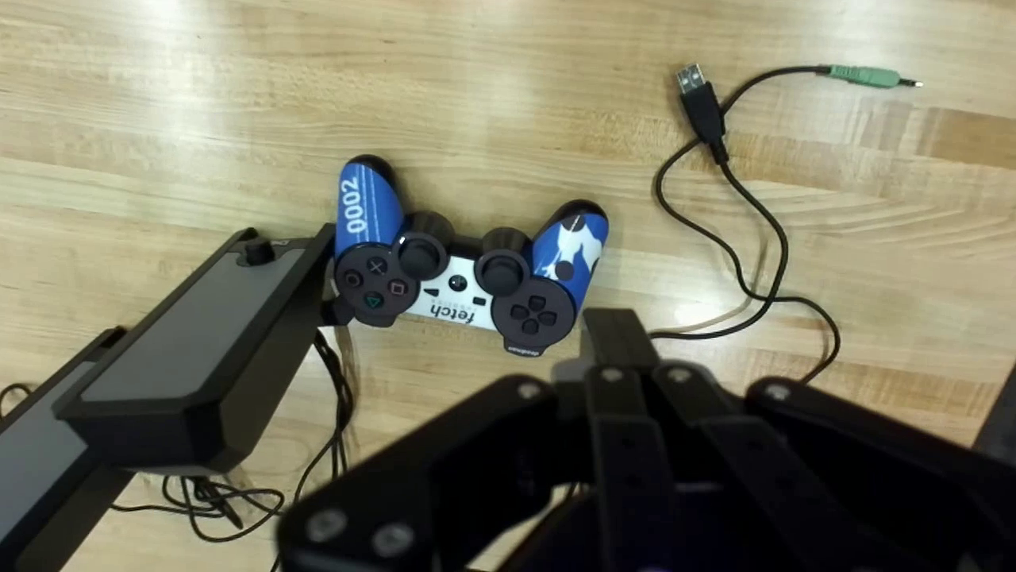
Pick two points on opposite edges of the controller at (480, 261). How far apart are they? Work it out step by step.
Physical size ≈ 14.0 cm
Edges: (336, 235), (589, 281)
Apparent size = √((589 - 336)² + (281 - 235)²) = 257 px
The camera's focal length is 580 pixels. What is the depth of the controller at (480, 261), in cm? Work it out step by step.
Distance = focal length · physical size / apparent size = 580 · 14.0 / 257 = 31.6 cm
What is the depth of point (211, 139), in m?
0.340
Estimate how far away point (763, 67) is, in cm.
31.1
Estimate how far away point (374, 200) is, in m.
0.313
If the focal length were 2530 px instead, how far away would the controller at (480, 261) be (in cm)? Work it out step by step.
Distance = focal length · physical size / apparent size = 2530 · 14.0 / 257 = 137.8 cm
